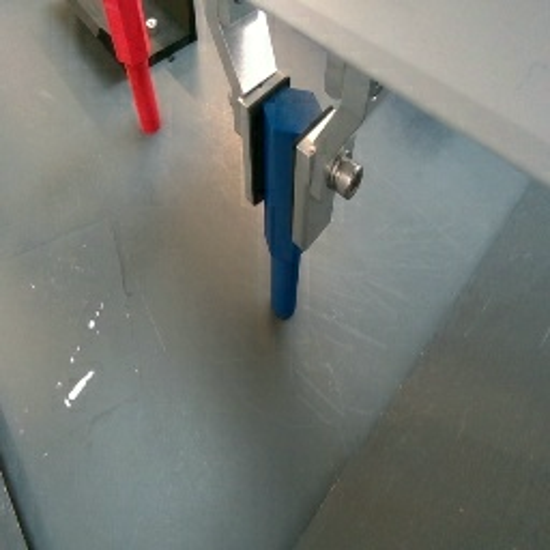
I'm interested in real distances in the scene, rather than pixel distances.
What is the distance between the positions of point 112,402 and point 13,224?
12.1cm

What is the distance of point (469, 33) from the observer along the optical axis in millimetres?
58

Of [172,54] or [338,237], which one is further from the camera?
[172,54]

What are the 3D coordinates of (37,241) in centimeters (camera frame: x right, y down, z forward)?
(-14.8, -1.6, 21.3)

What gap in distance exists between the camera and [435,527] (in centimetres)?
12.1

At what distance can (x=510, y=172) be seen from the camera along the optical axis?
0.26m

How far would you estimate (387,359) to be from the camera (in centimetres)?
19.2

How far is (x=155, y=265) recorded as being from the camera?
0.690 ft

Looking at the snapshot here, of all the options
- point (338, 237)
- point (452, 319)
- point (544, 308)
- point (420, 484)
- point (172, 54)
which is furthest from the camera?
point (172, 54)

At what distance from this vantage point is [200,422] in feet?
0.57

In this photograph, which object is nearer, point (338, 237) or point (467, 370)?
point (467, 370)

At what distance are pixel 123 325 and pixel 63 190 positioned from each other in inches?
3.77

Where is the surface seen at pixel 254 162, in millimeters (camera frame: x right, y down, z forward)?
(-6, -35, 137)

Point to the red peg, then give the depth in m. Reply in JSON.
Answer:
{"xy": [134, 61], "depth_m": 0.214}

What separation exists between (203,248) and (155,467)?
0.10 metres

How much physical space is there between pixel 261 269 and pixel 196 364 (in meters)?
0.06

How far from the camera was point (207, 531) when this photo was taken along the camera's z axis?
0.507 ft

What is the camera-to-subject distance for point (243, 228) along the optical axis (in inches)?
8.84
